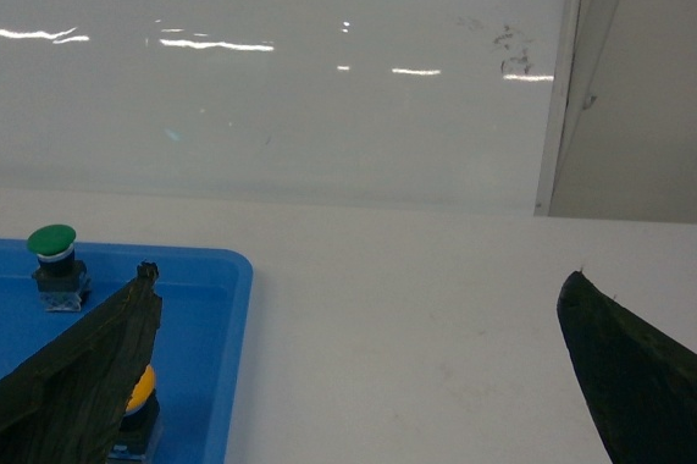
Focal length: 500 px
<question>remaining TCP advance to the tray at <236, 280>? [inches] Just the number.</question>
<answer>10.8</answer>
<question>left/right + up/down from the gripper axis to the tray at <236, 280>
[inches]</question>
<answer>3.4 left / 9.4 down</answer>
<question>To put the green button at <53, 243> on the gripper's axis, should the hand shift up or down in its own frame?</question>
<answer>down</answer>
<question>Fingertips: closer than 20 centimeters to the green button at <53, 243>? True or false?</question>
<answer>false</answer>
